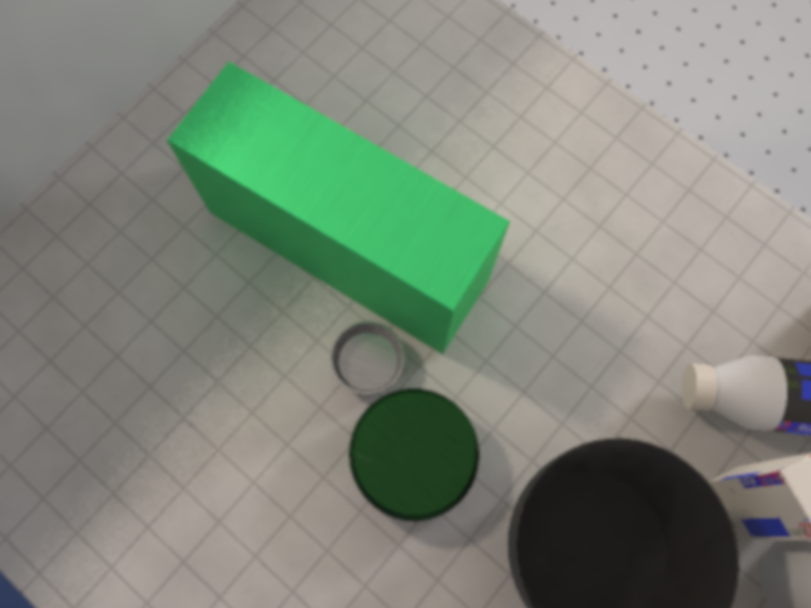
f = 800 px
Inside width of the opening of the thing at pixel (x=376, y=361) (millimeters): 48
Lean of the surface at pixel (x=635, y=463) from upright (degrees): 9
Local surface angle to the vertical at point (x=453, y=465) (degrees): 90
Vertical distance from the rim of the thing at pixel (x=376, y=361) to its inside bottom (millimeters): 15
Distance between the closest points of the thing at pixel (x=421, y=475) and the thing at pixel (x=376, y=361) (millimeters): 5
